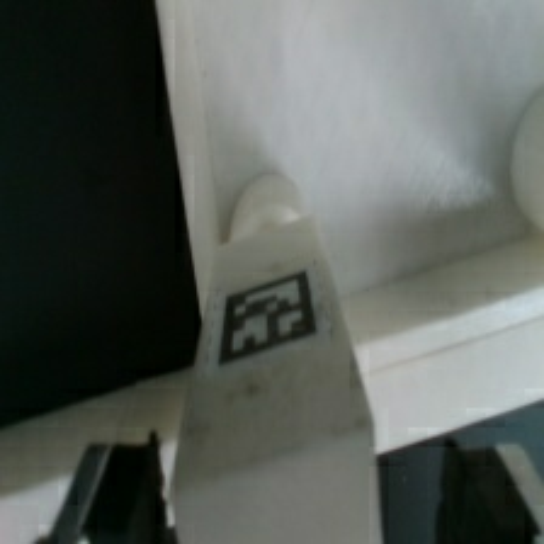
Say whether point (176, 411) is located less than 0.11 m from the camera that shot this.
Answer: no
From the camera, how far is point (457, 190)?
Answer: Along the camera's viewing axis, point (457, 190) is 154 mm out.
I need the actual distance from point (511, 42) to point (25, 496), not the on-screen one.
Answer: The real-world distance between point (511, 42) and point (25, 496) is approximately 203 mm.
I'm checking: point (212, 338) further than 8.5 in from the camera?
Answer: no
